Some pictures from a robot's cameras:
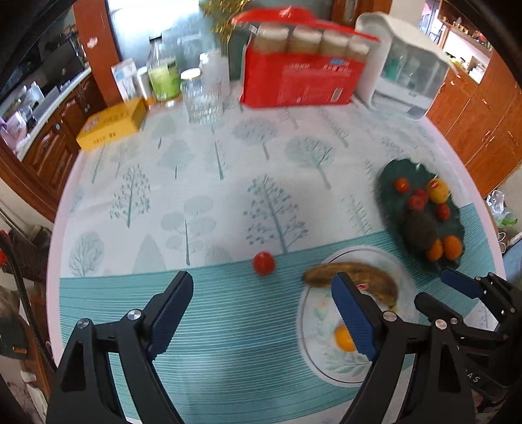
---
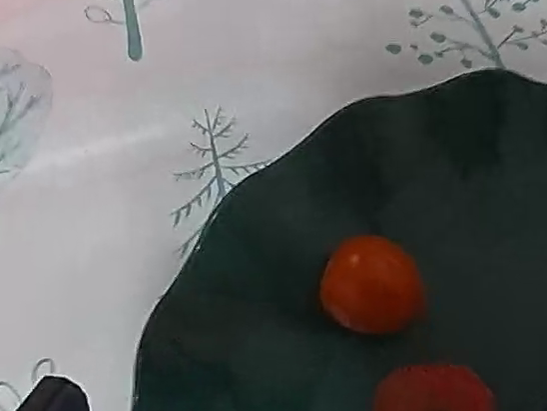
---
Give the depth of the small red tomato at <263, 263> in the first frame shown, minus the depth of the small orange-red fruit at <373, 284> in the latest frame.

0.057 m

